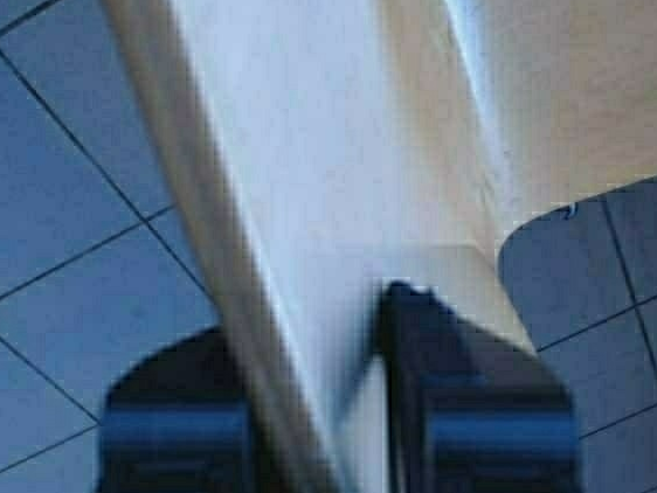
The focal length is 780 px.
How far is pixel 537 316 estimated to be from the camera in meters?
1.17

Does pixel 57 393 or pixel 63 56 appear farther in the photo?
pixel 57 393

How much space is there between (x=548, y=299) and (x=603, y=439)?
386 mm

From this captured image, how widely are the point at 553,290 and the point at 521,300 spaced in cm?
4.9

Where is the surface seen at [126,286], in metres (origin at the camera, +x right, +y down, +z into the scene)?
(-0.272, 0.055, 1.048)

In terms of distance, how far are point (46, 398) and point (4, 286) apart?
205 mm

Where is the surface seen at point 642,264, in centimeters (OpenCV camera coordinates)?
(46.5, 2.7, 113.0)

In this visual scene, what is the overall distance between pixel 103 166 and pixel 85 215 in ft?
0.24

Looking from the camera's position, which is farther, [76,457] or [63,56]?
[76,457]

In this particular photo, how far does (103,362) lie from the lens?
3.673 ft

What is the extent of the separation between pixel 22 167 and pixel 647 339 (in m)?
0.96

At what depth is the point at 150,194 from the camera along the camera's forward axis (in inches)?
38.07

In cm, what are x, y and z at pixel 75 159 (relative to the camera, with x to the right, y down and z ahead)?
(-30.1, -10.4, 93.0)

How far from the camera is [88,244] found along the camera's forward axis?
100.0 centimetres

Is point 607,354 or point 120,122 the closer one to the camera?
point 120,122

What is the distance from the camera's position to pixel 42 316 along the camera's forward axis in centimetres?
105.7

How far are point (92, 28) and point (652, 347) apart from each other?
961 mm

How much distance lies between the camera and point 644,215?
1.07 meters

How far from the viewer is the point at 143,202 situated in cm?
97.7

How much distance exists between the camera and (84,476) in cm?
125.0

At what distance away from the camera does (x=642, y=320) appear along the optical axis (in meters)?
1.20
